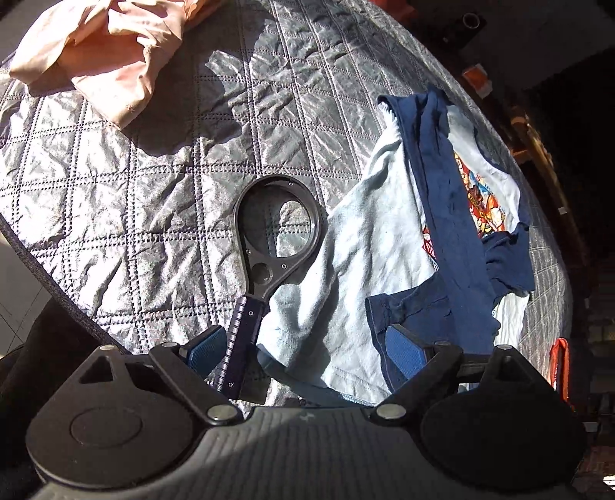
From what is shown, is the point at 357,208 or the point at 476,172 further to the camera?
the point at 476,172

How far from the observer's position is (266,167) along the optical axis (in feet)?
0.718

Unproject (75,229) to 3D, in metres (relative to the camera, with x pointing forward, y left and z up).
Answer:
(0.144, 0.153, 0.021)

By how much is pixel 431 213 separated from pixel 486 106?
98.7 centimetres

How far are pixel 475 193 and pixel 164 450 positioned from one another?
0.446 metres

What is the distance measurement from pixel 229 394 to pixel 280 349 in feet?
0.152

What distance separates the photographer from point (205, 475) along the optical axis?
38mm

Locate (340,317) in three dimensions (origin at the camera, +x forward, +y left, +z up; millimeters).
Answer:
(217, -27, -44)

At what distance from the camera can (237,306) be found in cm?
17.3

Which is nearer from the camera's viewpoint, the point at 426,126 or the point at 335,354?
the point at 335,354

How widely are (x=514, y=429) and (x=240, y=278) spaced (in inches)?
6.97

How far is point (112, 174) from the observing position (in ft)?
0.535

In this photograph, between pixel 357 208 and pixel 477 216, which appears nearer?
pixel 357 208

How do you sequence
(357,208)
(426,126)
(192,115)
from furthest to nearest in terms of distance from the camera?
(426,126)
(357,208)
(192,115)

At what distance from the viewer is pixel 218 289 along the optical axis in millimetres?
185

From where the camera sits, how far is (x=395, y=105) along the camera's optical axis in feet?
0.937

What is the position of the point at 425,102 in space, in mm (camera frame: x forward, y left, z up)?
(335, -170, 225)

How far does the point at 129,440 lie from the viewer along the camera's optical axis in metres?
0.042

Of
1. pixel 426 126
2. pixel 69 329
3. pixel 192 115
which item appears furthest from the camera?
pixel 426 126

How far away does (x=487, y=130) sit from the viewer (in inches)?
17.78

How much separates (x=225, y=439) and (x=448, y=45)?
128.7cm

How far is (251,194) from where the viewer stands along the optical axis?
201mm

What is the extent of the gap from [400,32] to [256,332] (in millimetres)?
569
